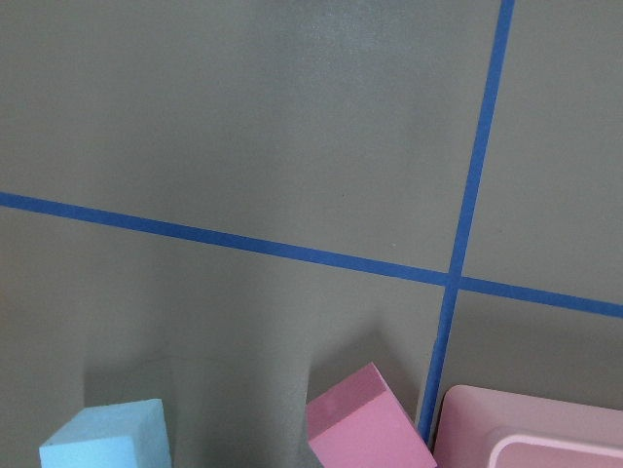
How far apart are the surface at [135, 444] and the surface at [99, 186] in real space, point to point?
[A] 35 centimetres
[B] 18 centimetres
B
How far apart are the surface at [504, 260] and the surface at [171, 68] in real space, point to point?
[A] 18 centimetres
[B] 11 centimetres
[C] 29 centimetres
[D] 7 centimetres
C
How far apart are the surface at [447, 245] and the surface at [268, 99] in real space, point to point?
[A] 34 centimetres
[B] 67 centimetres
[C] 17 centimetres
C
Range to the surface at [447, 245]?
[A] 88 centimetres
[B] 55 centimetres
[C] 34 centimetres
C
